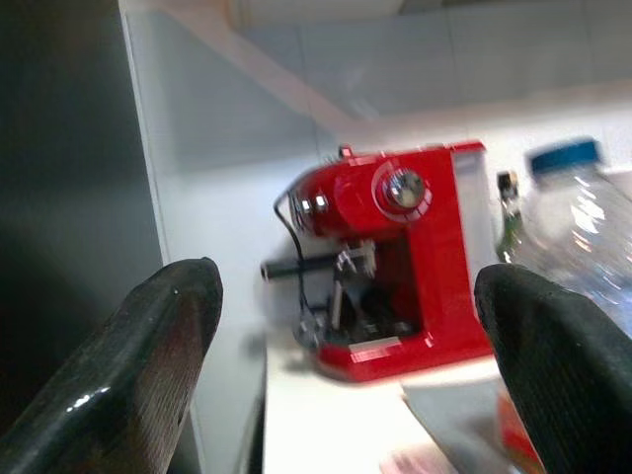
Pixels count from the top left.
camera proximity the point at (172, 201) vs the bottle at pixel (582, 227):
The bottle at pixel (582, 227)
depth at the point at (575, 235):
17.1 cm
deeper object, the point at (616, 48) vs the point at (293, 373):
The point at (616, 48)
nearer of the point at (201, 333) and the point at (449, 295):
The point at (201, 333)
range to the point at (396, 439):
34.7 cm
estimated 3D distance, the point at (172, 201) to the bottle at pixel (582, 227):
60.6 cm
